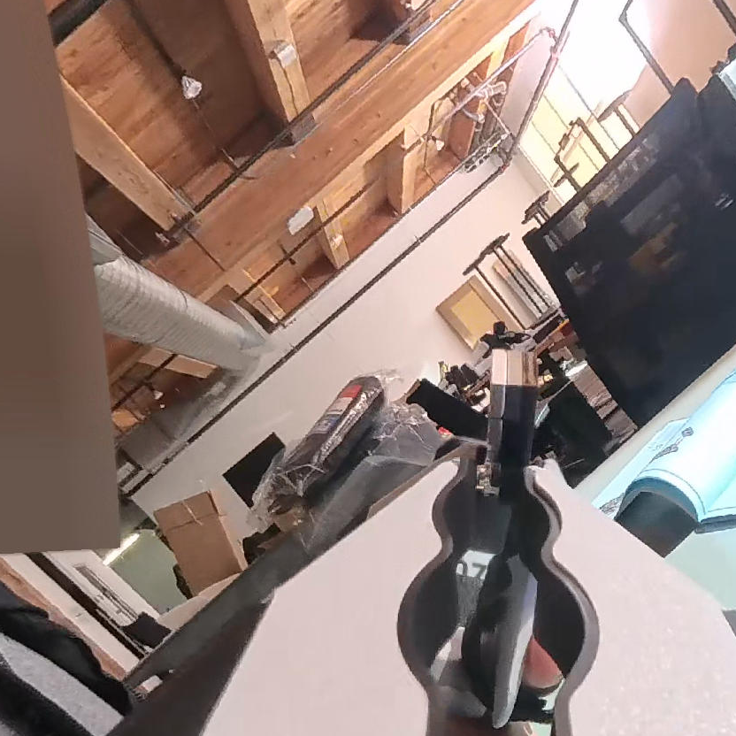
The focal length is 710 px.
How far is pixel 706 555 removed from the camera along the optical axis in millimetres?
312

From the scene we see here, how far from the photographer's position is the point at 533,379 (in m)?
0.150

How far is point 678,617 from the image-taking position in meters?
0.083

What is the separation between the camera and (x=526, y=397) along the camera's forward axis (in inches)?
5.79

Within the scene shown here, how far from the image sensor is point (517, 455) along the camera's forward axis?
149mm
